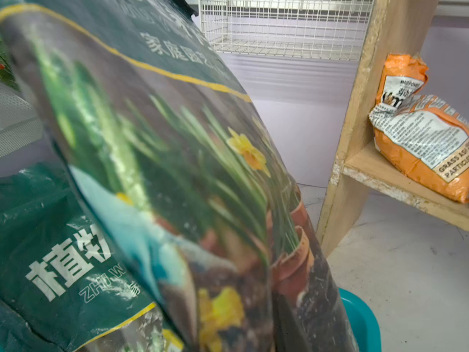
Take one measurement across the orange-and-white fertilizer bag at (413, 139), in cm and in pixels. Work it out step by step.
Physical span ≈ 9.8 cm
Edges: (388, 159), (454, 109)
Span in pixels = √((454 - 388)² + (159 - 109)²) = 83 px
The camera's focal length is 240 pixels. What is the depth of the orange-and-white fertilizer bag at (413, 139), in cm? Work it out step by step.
Distance = focal length × physical span / span in pixels = 240 × 9.8 / 83 = 28.3 cm
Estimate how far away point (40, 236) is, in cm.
17.9
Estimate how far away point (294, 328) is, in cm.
7.5
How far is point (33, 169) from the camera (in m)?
0.19
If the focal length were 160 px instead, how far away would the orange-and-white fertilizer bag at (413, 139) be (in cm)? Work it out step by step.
Distance = focal length × physical span / span in pixels = 160 × 9.8 / 83 = 18.9 cm
